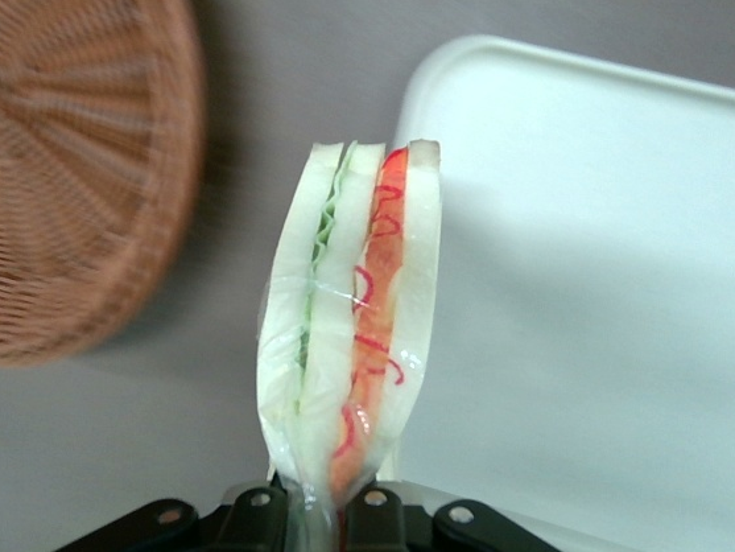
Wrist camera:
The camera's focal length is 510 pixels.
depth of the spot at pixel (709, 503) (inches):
10.9
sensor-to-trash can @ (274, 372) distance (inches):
trash can not found
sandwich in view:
yes
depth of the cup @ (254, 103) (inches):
not in frame
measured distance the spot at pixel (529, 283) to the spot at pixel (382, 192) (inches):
5.3
